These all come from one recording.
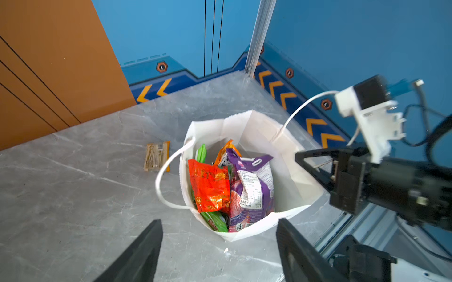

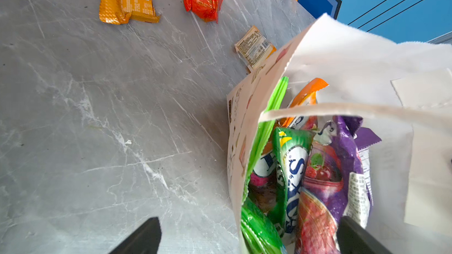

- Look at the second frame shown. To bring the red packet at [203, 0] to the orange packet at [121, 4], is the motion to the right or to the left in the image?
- Left.
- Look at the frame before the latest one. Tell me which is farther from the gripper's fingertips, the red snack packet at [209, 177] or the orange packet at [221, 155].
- The orange packet.
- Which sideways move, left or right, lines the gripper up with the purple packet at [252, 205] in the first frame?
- Right.
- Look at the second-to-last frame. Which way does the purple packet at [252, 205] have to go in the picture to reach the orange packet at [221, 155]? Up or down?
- Up.
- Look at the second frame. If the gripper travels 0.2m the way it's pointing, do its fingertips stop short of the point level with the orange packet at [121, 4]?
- Yes.
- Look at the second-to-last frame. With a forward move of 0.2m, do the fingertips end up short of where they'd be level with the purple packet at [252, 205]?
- No.
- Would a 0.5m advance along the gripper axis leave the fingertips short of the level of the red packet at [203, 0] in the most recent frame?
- No.
